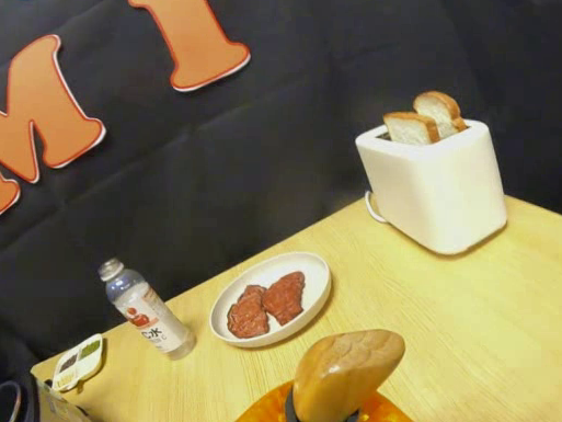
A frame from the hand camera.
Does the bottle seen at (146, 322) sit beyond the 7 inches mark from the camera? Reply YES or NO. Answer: YES
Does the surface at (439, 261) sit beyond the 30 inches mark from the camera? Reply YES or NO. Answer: NO
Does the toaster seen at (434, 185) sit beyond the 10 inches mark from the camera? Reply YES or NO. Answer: YES
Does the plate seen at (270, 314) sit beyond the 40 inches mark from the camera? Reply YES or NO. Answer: NO
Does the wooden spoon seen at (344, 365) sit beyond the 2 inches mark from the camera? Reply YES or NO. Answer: YES
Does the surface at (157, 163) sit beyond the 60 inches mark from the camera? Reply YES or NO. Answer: NO
